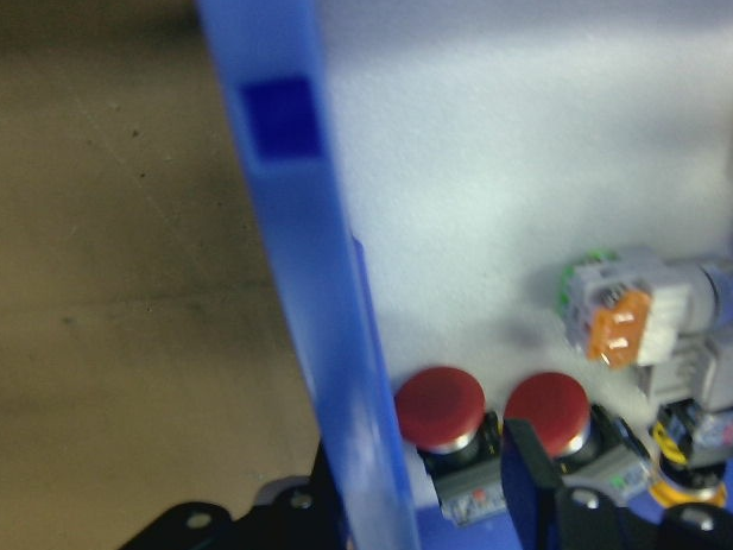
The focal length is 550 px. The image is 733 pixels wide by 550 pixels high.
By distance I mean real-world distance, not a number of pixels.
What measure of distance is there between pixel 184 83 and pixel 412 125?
0.086 metres

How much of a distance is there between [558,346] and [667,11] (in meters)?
0.138

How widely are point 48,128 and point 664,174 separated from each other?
0.785 ft

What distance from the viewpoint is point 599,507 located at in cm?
10.2

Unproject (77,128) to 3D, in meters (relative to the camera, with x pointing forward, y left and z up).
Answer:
(0.212, 0.110, 0.056)

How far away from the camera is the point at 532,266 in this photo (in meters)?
0.228

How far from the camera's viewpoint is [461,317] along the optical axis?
236 mm

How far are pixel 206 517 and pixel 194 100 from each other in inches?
6.28

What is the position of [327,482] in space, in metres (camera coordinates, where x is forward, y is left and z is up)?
(0.118, 0.008, -0.045)

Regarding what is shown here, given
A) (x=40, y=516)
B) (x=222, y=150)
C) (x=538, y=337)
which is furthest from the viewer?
(x=40, y=516)

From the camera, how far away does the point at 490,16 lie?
0.600 feet

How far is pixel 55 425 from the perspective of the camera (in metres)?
0.292

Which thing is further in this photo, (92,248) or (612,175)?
(92,248)

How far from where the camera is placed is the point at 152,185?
22.6 cm

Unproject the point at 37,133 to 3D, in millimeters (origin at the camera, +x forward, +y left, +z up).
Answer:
(212, 126, 54)

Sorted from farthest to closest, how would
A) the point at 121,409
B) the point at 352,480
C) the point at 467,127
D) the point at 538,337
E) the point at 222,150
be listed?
1. the point at 121,409
2. the point at 538,337
3. the point at 222,150
4. the point at 467,127
5. the point at 352,480

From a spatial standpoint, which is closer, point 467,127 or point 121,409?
point 467,127

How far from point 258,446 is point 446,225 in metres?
0.176

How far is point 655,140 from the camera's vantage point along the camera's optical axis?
20.8 centimetres

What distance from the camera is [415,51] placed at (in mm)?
186

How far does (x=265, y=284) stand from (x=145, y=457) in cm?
13.6

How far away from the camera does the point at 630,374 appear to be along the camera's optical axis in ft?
0.851
